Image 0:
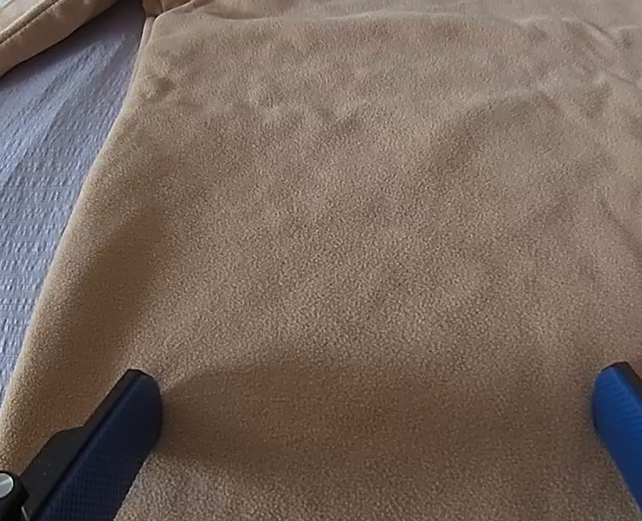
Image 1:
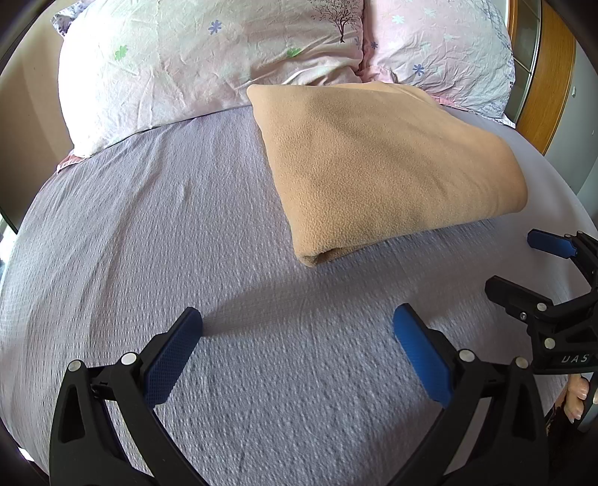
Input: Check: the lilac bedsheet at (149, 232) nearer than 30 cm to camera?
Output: yes
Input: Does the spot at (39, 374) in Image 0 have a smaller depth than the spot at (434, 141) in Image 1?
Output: yes
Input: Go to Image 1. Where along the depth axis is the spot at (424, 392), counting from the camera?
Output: 8.8 cm
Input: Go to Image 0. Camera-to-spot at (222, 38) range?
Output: 19.4 cm
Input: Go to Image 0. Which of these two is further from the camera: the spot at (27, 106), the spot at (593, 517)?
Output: the spot at (27, 106)
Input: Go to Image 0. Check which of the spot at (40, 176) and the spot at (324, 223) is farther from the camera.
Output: the spot at (40, 176)
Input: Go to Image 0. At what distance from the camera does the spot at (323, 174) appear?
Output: 14.9 cm
